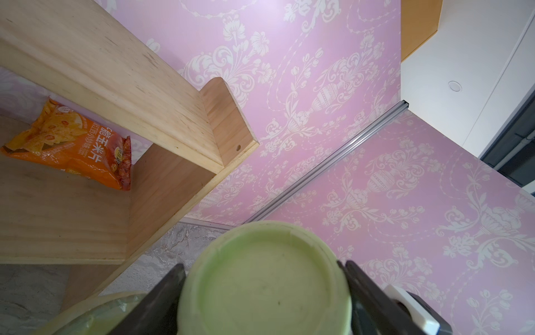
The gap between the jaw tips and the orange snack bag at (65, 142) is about 14.0 inches.
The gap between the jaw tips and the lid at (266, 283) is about 0.2 inches.
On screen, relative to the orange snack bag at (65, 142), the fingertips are lower.
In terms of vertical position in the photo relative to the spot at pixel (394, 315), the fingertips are further up.
